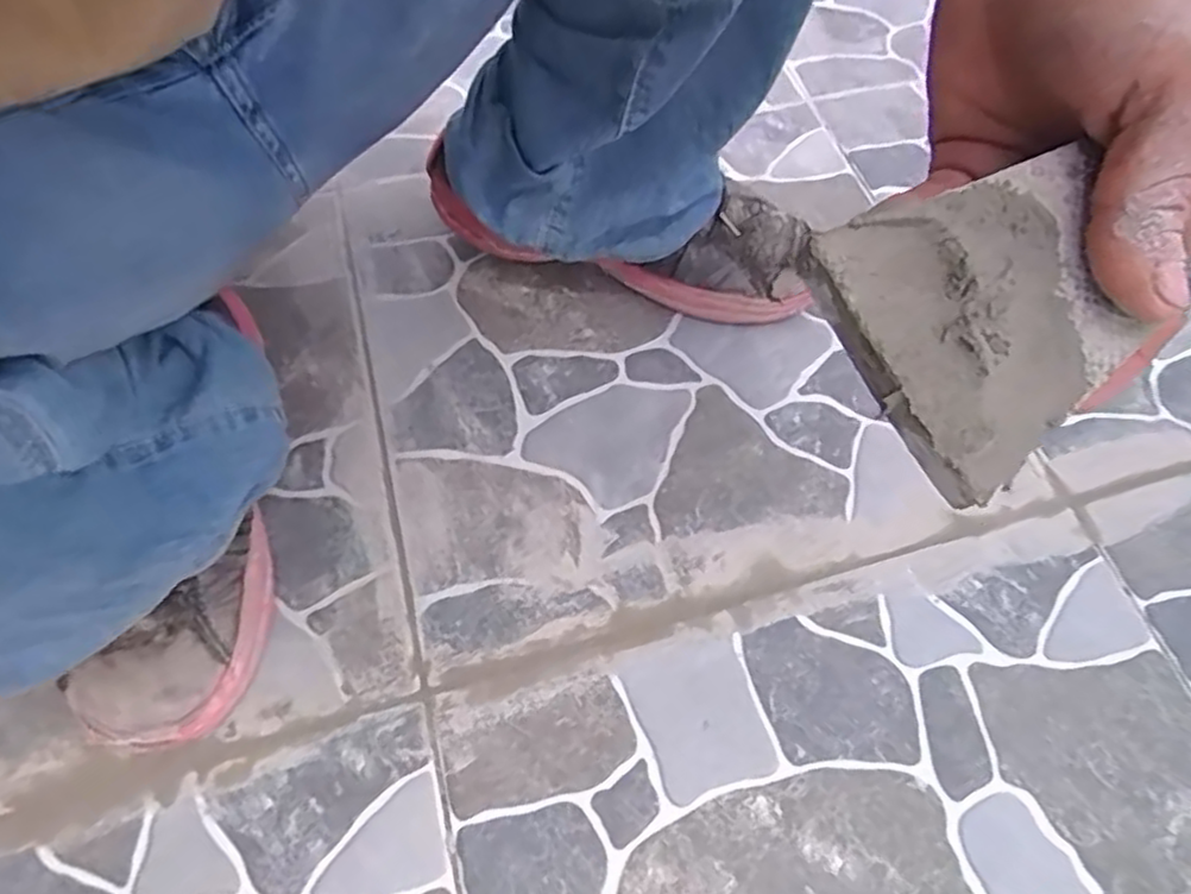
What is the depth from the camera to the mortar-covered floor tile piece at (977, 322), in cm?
21.1
